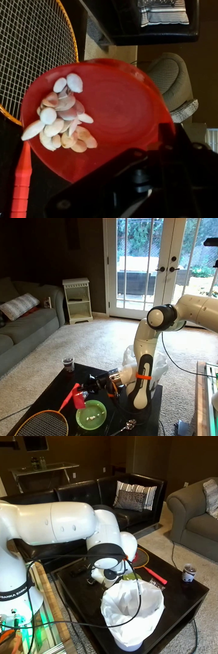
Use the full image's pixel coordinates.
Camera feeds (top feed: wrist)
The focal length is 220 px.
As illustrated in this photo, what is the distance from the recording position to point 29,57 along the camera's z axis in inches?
16.82

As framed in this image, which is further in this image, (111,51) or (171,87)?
(111,51)

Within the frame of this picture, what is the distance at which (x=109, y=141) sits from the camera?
21.0 centimetres

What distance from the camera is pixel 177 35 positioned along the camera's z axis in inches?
60.87

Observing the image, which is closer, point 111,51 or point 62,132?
point 62,132

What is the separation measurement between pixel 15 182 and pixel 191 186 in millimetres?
365

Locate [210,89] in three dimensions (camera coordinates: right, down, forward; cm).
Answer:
(112.1, -21.7, 236.5)

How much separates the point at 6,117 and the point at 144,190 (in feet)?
1.041

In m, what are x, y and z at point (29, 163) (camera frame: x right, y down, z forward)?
(-0.136, 0.095, 0.401)

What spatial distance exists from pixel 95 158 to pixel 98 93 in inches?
2.51

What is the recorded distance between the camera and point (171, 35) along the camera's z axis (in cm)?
154.9

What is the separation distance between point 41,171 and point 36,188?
0.110ft

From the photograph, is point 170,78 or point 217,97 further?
point 217,97

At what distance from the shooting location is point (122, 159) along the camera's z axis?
0.115 meters

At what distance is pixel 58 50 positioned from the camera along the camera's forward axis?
51.5 cm

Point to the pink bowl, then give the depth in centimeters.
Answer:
[118, 103], 18.7 centimeters

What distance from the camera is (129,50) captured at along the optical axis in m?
2.544

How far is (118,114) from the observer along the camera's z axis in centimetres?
19.4
